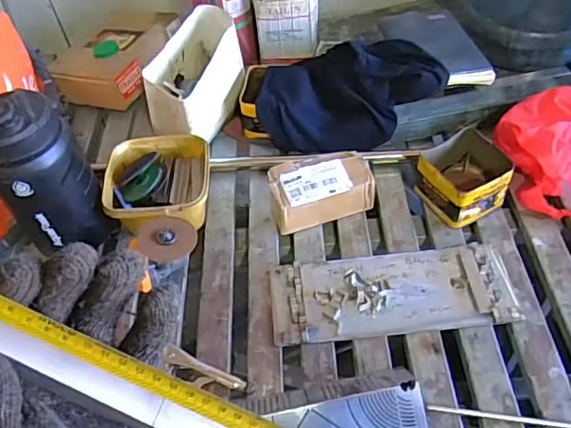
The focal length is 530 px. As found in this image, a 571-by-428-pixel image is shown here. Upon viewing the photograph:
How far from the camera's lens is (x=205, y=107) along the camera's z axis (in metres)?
0.94

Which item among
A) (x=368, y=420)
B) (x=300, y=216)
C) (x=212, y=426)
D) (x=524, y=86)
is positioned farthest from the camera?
(x=524, y=86)

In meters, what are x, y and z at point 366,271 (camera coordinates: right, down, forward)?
(0.126, 0.089, 0.829)

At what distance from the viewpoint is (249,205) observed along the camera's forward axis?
37.42 inches

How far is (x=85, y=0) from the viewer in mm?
1263

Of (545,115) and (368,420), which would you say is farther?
(545,115)

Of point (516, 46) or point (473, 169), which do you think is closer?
point (473, 169)

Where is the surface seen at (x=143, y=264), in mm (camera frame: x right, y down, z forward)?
(-73, 26, 273)

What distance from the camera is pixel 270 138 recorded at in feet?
3.33

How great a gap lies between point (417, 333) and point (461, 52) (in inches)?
20.84

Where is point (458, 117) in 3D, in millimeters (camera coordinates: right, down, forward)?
(319, -178, 984)

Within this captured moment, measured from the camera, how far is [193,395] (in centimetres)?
28.9

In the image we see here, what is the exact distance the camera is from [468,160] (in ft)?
3.00

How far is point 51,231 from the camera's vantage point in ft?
2.72

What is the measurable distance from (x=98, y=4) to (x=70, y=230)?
687mm

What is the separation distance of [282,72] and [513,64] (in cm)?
48.0

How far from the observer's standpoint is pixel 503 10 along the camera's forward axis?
1.04 metres

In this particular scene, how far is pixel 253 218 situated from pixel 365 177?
0.20 meters

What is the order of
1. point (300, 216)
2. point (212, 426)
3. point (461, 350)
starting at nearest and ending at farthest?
point (212, 426), point (461, 350), point (300, 216)

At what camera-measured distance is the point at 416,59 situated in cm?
94.6

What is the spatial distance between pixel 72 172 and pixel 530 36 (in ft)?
2.91

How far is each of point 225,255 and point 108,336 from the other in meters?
0.58

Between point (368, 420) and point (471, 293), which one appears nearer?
point (368, 420)
